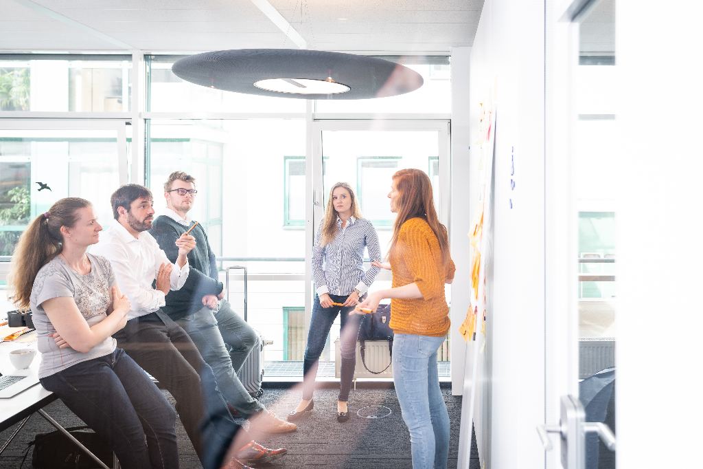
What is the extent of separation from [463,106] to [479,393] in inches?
83.8

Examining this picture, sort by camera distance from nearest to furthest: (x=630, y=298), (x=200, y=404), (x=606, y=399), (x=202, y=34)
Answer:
(x=630, y=298), (x=606, y=399), (x=200, y=404), (x=202, y=34)

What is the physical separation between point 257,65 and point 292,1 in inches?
58.2

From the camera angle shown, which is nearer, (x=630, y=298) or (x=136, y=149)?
(x=630, y=298)

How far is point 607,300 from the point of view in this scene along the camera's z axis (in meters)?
1.04

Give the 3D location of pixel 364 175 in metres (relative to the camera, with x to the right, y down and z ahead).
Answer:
(0.10, -0.48, 4.59)

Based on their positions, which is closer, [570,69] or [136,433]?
[570,69]

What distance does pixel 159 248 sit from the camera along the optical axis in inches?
135

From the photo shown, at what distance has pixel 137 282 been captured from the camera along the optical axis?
3213 millimetres

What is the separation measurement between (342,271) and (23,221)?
9.20 ft

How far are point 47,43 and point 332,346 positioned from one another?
3244 millimetres

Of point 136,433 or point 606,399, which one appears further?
point 136,433

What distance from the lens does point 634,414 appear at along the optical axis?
0.81 metres

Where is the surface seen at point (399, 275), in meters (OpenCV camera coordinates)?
(0.21, 0.18, 2.52)

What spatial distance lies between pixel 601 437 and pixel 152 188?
429 centimetres

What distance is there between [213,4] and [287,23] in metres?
0.55

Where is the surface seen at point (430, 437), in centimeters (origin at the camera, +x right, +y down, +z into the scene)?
(34, 86, 244)

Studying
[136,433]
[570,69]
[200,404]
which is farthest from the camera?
[200,404]

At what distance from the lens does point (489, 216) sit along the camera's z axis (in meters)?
2.19

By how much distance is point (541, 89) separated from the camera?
154 cm

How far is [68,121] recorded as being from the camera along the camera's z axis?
4.55 m

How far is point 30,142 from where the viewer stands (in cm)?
461

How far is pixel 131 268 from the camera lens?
127 inches
